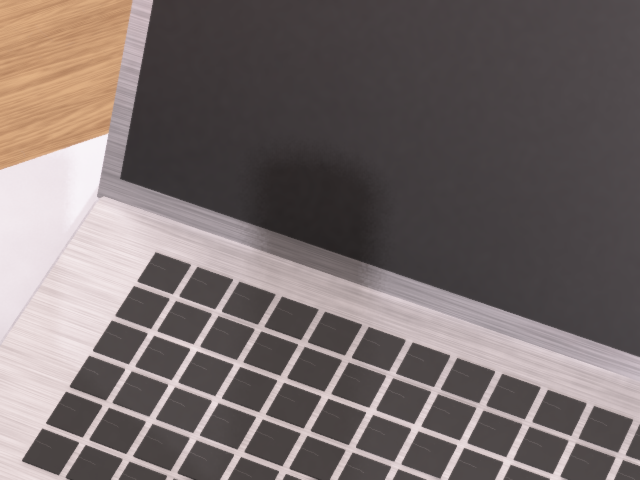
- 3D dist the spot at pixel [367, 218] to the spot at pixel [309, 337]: 5.3 centimeters
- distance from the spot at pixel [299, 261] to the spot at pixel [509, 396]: 10.7 centimeters
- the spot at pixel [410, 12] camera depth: 95.3 centimeters
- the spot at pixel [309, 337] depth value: 97.7 centimeters
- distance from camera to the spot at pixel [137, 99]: 100.8 centimeters
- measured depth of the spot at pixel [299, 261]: 100.0 centimeters
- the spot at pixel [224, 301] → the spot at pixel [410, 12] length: 13.9 centimeters
